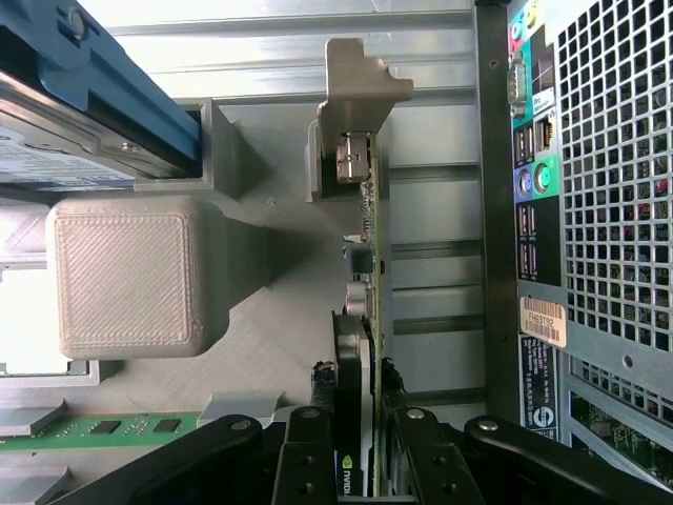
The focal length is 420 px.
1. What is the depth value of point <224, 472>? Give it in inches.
3.6 in from the camera.
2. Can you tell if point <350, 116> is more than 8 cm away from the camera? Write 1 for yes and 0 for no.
1
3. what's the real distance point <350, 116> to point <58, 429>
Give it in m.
approx 0.201 m
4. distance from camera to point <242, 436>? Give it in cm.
Depth: 9.5 cm.
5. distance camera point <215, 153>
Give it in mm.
Looks like 173 mm.
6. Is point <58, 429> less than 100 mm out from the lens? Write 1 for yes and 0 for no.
0
